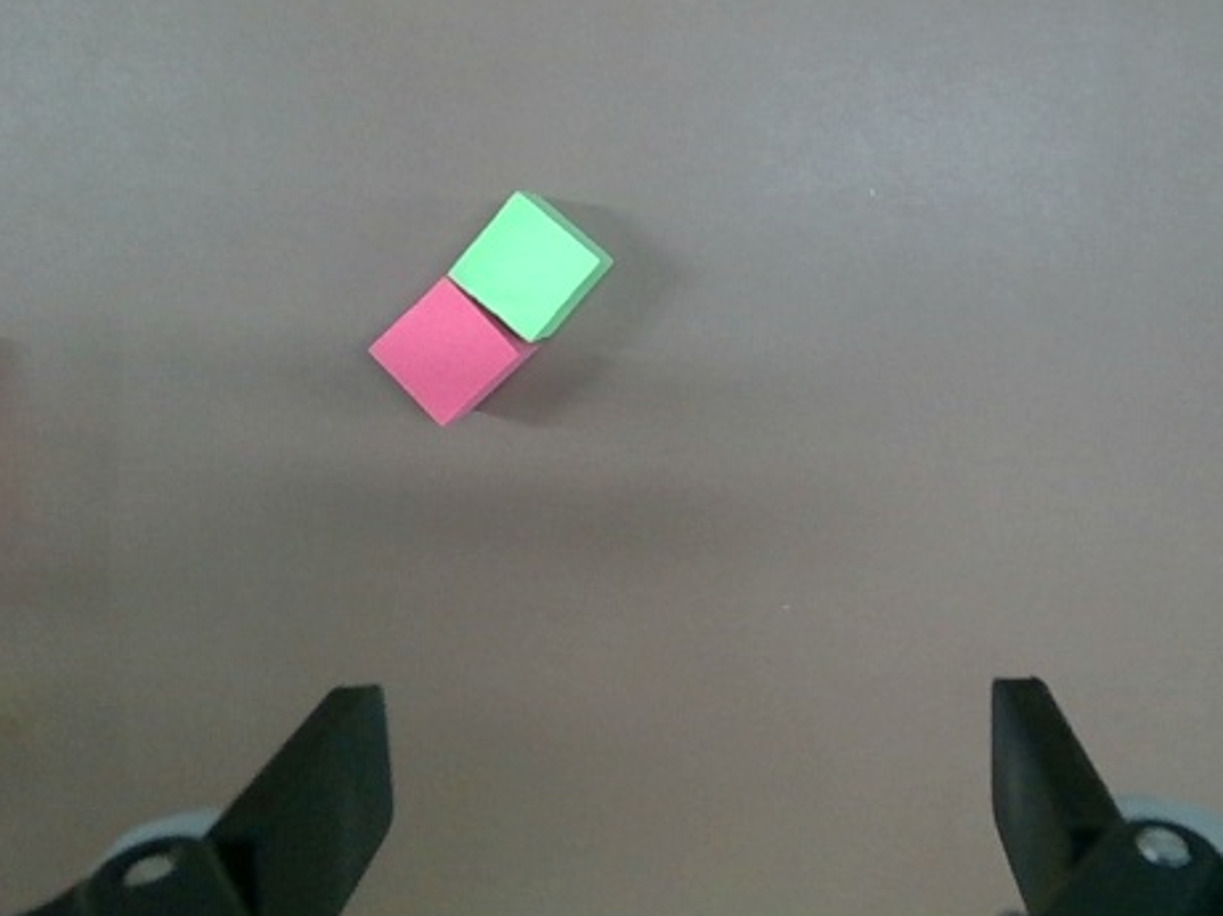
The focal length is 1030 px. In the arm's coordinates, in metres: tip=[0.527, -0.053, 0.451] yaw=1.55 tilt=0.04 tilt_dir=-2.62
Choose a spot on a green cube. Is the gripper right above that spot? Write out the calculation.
Green cube: pixel (531, 264)
Going straight down, the gripper lands at: (752, 360)
Gap right in the picture ≈ -0.115 m
Gap up in the picture ≈ 0.061 m
Picture right, in the arm's axes = (cos(yaw), sin(yaw)) = (cos(1.55), sin(1.55)) = (0.021, 1.000)
Picture up, in the arm's axes = (-sin(yaw), cos(yaw)) = (-1.000, 0.021)
Move = gap right × picture right + gap up × picture up = -0.115 × (0.021, 1.000) + 0.061 × (-1.000, 0.021) = (-0.063, -0.114) m
Target = tip + move = (0.527, -0.053) + (-0.063, -0.114) = (0.464, -0.167) m
Distance to move = √((-0.063)² + (-0.114)²) = 0.130 m
Lined up (within 0.02 m)? 0.130 ≥ 0.02, so no
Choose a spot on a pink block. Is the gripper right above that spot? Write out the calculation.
Pink block: pixel (449, 354)
Going straight down, the gripper lands at: (752, 360)
Gap right in the picture ≈ -0.162 m
Gap up in the picture ≈ 0.013 m
Picture right, in the arm's axes = (cos(yaw), sin(yaw)) = (cos(1.55), sin(1.55)) = (0.021, 1.000)
Picture up, in the arm's axes = (-sin(yaw), cos(yaw)) = (-1.000, 0.021)
Move = gap right × picture right + gap up × picture up = -0.162 × (0.021, 1.000) + 0.013 × (-1.000, 0.021) = (-0.016, -0.162) m
Target = tip + move = (0.527, -0.053) + (-0.016, -0.162) = (0.511, -0.215) m
Distance to move = √((-0.016)² + (-0.162)²) = 0.163 m
Lined up (within 0.02 m)? 0.163 ≥ 0.02, so no
